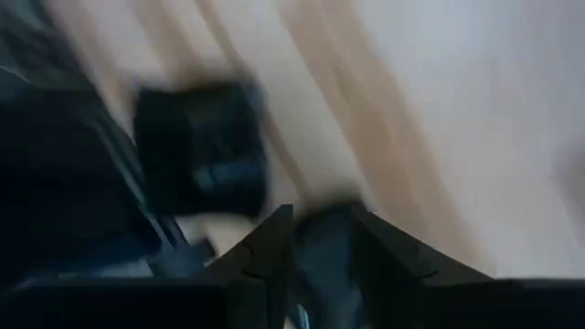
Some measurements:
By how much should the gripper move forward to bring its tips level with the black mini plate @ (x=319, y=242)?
0.06 m
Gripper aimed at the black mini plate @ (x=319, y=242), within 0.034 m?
No
